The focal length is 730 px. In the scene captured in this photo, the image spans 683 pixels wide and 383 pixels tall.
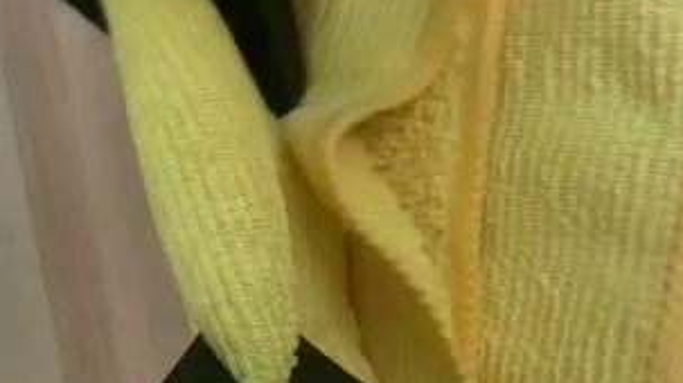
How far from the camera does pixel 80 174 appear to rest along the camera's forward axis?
0.163m

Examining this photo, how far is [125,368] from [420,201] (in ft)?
0.239

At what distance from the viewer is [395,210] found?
10.7 centimetres

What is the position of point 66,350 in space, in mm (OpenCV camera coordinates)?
(-62, 36, 156)

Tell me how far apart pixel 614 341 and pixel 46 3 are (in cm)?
15.0

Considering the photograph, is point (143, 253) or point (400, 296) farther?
point (143, 253)

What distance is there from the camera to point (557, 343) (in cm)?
9.5

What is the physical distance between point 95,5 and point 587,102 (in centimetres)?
7.1

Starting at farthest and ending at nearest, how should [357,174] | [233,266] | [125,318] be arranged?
[125,318] > [357,174] > [233,266]

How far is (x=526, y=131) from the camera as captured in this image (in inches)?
3.98

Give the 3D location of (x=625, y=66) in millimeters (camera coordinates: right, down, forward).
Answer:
(32, -14, 94)

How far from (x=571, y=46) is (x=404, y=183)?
2.7 centimetres

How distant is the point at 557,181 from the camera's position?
0.097 metres

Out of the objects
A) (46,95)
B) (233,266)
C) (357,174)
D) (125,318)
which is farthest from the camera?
(46,95)

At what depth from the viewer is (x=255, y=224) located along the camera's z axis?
0.089 metres

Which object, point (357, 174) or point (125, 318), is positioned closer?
point (357, 174)

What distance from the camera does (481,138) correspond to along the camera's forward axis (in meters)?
0.105

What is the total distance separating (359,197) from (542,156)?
0.078 ft

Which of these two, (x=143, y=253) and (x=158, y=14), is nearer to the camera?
(x=158, y=14)

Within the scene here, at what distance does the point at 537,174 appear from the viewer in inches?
3.90

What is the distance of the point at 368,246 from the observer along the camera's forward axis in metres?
0.106

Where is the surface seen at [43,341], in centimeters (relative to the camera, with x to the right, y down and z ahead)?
(-7.0, 3.5, 16.3)
